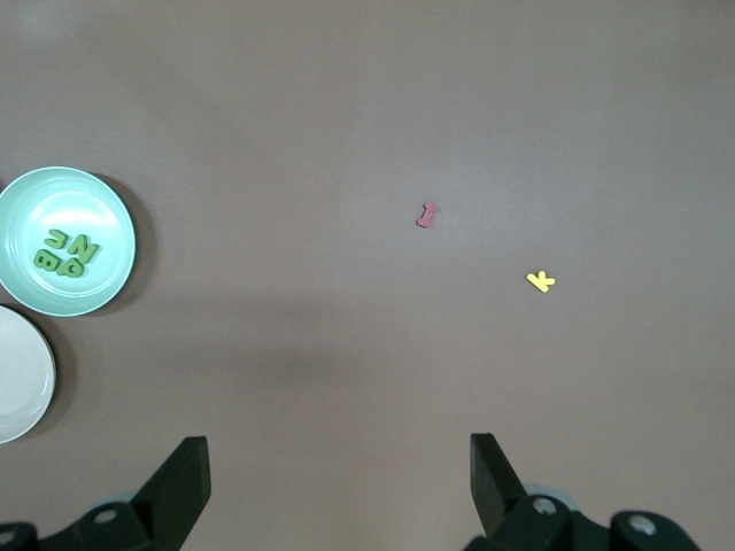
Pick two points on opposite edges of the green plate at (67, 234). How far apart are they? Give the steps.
Actual span ≈ 19.8 cm
Edges: (67, 168), (67, 316)
Apparent span = 316 − 168 = 148 px
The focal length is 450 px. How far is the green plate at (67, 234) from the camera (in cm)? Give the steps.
Depth = focal length × actual span ÷ apparent span = 450 × 19.8 ÷ 148 = 60.2 cm
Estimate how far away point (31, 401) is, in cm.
61.7
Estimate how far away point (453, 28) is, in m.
0.58
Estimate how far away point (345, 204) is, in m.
0.60
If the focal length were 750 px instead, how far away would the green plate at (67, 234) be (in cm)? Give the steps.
Depth = focal length × actual span ÷ apparent span = 750 × 19.8 ÷ 148 = 100.3 cm
